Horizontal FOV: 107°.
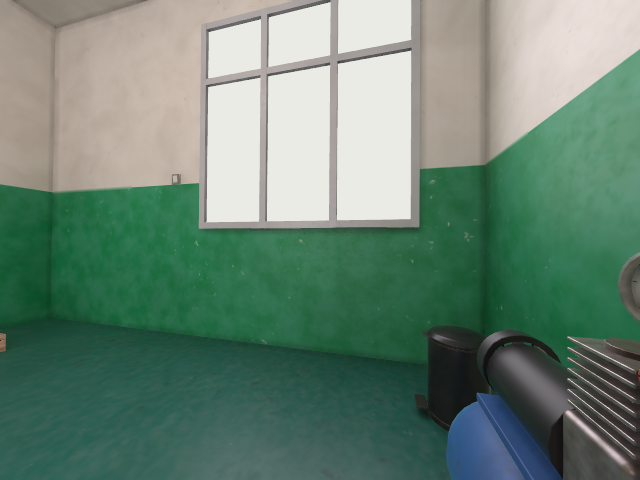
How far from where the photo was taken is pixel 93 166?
225.4 centimetres

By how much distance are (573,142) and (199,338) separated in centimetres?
238.1

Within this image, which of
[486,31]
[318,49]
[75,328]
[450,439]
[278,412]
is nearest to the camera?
[450,439]

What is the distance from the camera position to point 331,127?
1652 millimetres

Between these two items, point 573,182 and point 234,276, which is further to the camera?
point 234,276

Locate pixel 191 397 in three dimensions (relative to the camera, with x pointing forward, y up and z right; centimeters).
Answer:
(118.3, -78.0, -63.7)

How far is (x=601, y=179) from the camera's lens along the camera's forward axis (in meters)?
0.682

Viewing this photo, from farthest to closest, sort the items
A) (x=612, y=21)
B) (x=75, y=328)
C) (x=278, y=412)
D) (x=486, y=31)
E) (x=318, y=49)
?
1. (x=75, y=328)
2. (x=318, y=49)
3. (x=486, y=31)
4. (x=278, y=412)
5. (x=612, y=21)

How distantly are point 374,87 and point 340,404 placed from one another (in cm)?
189.3

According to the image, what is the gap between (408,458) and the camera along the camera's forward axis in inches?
33.78

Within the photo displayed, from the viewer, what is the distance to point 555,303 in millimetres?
859

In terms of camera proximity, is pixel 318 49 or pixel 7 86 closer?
pixel 318 49

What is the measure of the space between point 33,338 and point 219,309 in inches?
57.83

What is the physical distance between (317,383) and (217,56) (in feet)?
8.131

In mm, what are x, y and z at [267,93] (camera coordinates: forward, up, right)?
(1795, 1101, -395)

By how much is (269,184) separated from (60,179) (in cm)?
226.7

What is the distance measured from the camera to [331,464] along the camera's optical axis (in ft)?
2.732

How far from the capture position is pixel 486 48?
1438mm

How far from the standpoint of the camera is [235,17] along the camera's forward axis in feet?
6.074

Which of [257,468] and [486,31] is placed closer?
[257,468]

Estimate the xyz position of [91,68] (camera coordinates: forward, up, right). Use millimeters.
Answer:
(2273, 1632, -2174)

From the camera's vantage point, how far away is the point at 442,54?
151.4 cm

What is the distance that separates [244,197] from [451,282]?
156.5 centimetres
